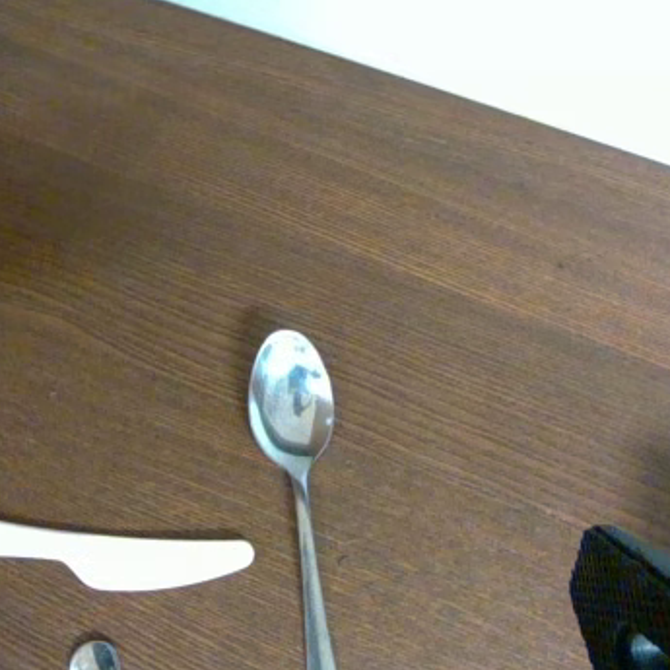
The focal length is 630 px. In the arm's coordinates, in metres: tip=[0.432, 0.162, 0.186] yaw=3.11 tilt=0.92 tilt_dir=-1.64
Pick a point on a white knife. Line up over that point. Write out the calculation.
White knife: pixel (121, 564)
Going straight down, the gripper lands at: (253, 625)
Offset right in the image ≈ -0.059 m
Offset up in the image ≈ 0.023 m
Image right, in the arm's axes = (cos(yaw), sin(yaw)) = (cos(3.11), sin(3.11)) = (-1.000, 0.032)
Image up, in the arm's axes = (-sin(yaw), cos(yaw)) = (-0.032, -1.000)
Move = offset right · image right + offset up · image up = -0.059 · (-1.000, 0.032) + 0.023 · (-0.032, -1.000) = (0.058, -0.025) m
New position = tip + move = (0.432, 0.162) + (0.058, -0.025) = (0.490, 0.137) m
Length of the move = √(0.058² + (-0.025)²) = 0.063 m
Lined up to begin with (within 0.02 m)? 0.063 ≥ 0.02, so no
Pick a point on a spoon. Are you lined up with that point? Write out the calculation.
Spoon: pixel (290, 381)
Going straight down, the gripper lands at: (253, 625)
Offset right in the image ≈ 0.014 m
Offset up in the image ≈ 0.103 m
Image right, in the arm's axes = (cos(yaw), sin(yaw)) = (cos(3.11), sin(3.11)) = (-1.000, 0.032)
Image up, in the arm's axes = (-sin(yaw), cos(yaw)) = (-0.032, -1.000)
Move = offset right · image right + offset up · image up = 0.014 · (-1.000, 0.032) + 0.103 · (-0.032, -1.000) = (-0.017, -0.103) m
New position = tip + move = (0.432, 0.162) + (-0.017, -0.103) = (0.415, 0.059) m
Length of the move = √((-0.017)² + (-0.103)²) = 0.104 m
Lined up (within 0.02 m)? 0.104 ≥ 0.02, so no
